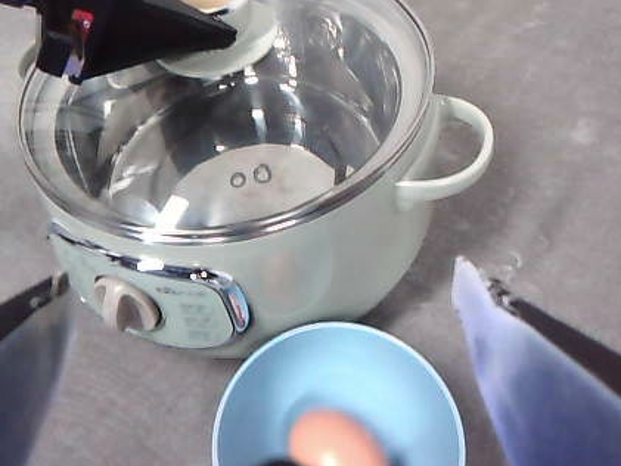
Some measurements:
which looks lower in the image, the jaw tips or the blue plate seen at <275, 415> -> the blue plate seen at <275, 415>
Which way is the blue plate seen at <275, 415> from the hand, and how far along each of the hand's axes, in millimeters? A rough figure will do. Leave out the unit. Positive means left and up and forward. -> (-3, -189, 174)
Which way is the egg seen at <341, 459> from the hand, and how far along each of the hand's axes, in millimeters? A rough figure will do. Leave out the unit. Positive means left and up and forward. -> (-35, -182, 137)
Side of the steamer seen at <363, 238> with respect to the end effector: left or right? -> right
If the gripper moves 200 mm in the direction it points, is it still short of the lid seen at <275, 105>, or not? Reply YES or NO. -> YES
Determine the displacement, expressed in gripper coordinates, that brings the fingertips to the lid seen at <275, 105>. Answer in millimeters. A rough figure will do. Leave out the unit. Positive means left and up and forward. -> (-4, -65, 351)
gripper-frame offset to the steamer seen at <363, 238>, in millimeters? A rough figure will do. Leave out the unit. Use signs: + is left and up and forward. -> (-48, -87, 187)
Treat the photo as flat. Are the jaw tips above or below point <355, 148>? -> below
